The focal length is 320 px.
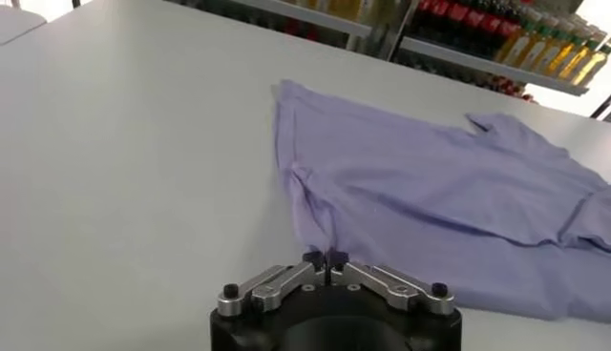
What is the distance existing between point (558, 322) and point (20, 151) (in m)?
0.466

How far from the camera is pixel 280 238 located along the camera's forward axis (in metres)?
0.255

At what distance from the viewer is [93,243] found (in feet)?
0.688

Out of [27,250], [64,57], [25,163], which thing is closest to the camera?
[27,250]

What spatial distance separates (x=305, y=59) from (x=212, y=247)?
1.325ft

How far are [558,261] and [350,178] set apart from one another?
0.223m

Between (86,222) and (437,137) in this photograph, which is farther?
(437,137)

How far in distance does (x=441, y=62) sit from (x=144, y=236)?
4.839 feet

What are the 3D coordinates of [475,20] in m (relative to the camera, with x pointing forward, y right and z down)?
(1.110, 0.606, -0.570)

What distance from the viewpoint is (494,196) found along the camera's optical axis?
0.371 m

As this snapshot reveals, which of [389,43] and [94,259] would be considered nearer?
[94,259]

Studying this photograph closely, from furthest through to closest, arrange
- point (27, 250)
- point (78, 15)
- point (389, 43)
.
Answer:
point (389, 43) > point (78, 15) > point (27, 250)

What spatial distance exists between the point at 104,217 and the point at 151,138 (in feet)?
0.322

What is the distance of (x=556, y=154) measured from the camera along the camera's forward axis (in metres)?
0.521

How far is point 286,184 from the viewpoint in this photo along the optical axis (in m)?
0.300

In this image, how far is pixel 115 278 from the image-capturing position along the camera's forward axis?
19.8cm

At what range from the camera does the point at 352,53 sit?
0.624 meters

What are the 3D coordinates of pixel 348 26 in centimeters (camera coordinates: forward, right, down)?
(106.9, 14.8, -52.7)

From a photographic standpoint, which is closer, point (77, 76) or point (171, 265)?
point (171, 265)

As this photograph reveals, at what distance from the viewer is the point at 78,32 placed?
400 mm

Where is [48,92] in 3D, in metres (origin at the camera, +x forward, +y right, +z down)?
(0.304, -0.251, -0.087)

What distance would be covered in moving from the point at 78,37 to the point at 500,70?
53.04 inches

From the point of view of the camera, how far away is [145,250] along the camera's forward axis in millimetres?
217
